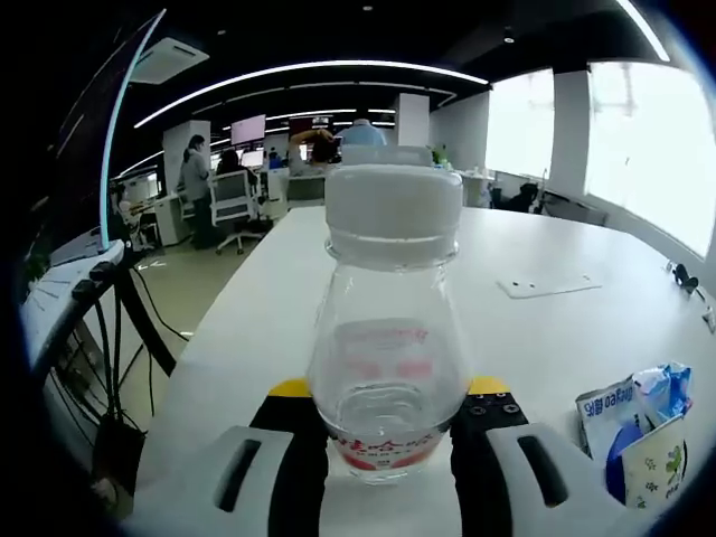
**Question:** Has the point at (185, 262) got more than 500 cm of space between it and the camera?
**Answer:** No

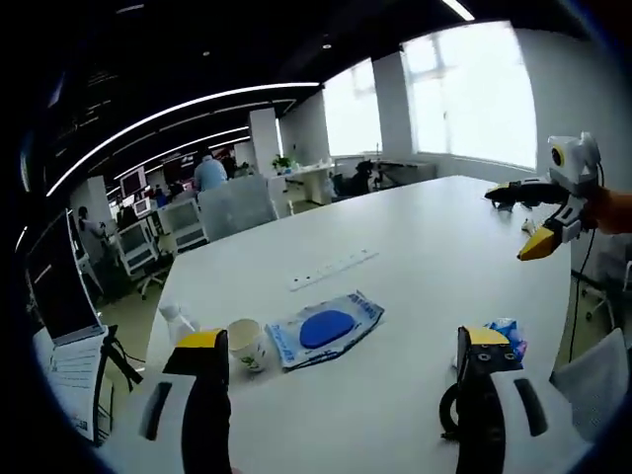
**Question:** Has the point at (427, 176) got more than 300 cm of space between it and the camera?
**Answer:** No

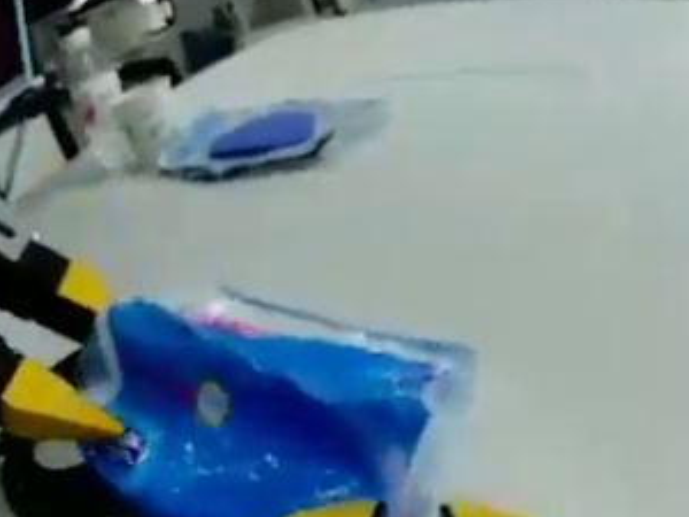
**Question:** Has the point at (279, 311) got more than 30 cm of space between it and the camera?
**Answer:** No

